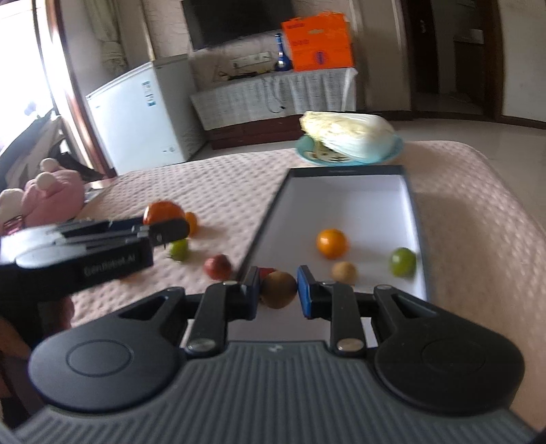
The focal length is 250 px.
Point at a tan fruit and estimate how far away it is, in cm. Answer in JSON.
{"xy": [344, 272], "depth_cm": 22.9}
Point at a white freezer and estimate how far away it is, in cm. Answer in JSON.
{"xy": [143, 113], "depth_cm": 165.2}
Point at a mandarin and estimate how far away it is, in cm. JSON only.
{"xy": [163, 211], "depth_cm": 20.2}
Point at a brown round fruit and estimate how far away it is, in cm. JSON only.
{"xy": [279, 289], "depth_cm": 12.2}
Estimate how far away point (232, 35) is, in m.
1.711
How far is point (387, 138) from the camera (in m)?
0.386
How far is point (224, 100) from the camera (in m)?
1.744
